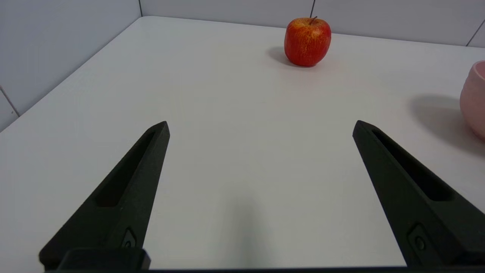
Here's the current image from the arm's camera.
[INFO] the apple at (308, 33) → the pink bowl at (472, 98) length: 9.2 inches.
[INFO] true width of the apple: 3.0 inches.
